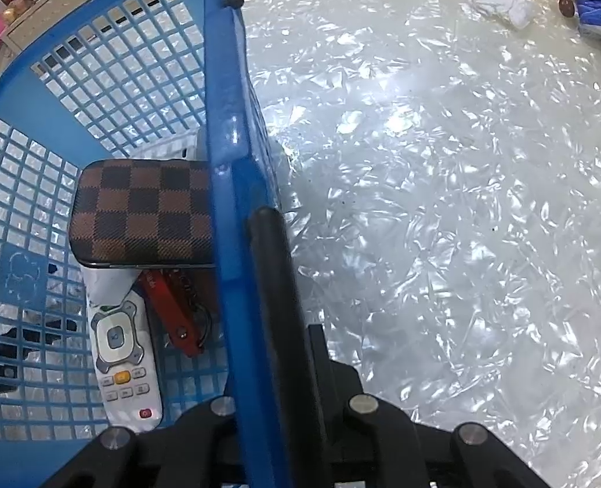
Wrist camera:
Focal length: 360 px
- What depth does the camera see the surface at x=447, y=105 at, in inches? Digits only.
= 8.5
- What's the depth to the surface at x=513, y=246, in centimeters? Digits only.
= 17.4
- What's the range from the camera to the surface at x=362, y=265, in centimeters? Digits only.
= 19.3
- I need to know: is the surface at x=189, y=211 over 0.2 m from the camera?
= Nope
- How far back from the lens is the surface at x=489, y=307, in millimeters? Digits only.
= 167
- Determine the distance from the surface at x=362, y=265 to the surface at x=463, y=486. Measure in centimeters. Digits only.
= 14.2
